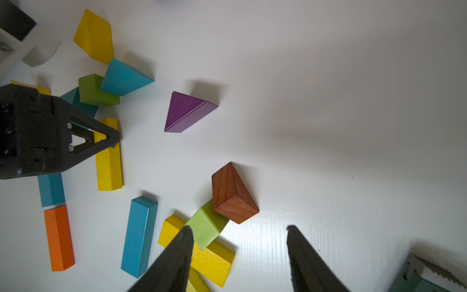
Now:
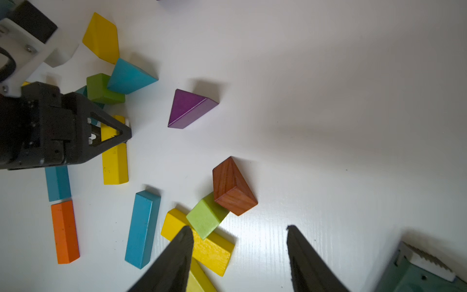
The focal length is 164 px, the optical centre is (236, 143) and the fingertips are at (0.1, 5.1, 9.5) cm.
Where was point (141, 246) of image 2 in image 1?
[138, 254]
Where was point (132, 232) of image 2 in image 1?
[128, 240]
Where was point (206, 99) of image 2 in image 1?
[204, 102]
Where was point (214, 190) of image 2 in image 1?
[213, 197]
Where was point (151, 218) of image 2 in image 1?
[148, 226]
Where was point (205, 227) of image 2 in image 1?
[204, 237]
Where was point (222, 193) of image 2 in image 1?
[222, 202]
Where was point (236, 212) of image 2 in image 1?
[237, 220]
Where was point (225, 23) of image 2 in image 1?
[224, 21]
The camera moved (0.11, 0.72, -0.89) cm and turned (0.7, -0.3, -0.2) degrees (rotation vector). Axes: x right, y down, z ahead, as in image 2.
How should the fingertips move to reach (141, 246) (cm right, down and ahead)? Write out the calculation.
In image 1: (138, 254)
Lens distortion: small
Without the rotation = (138, 254) rotated by (-0.7, 0.3, 0.2) degrees = (138, 256)
Shift in y = 256 − 246 = 10 px
Pixels from centre = 256 − 143 = 113 px
Depth = (focal length × move down − pixels from centre × move ahead) / shift = (164 × 0.72 − 113 × (-0.89)) / 10 = (118.08 − (-100.57)) / 10 = 218.65 / 10 = 21.9 cm
Right of the camera ≈ -12.7 cm
Down from the camera ≈ 12.9 cm
Offset = (right, down, depth) − fingertips = (-12.7, 12.9, 21.9) − (0.1, 5.1, 9.5) = (-12.8, 7.8, 12.4) cm
Would the fingertips close on that exact spot? no
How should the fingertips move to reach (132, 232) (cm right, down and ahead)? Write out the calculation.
In image 1: (128, 240)
Lens distortion: small
Without the rotation = (128, 240) rotated by (-0.7, 0.3, 0.2) degrees = (128, 242)
Shift in y = 242 − 232 = 10 px
Pixels from centre = 242 − 143 = 99 px
Depth = (focal length × move down − pixels from centre × move ahead) / shift = (164 × 0.72 − 99 × (-0.89)) / 10 = (118.08 − (-88.11)) / 10 = 206.19 / 10 = 20.6 cm
Right of the camera ≈ -13.1 cm
Down from the camera ≈ 10.5 cm
Offset = (right, down, depth) − fingertips = (-13.1, 10.5, 20.6) − (0.1, 5.1, 9.5) = (-13.2, 5.4, 11.1) cm
Would the fingertips close on that exact spot? no
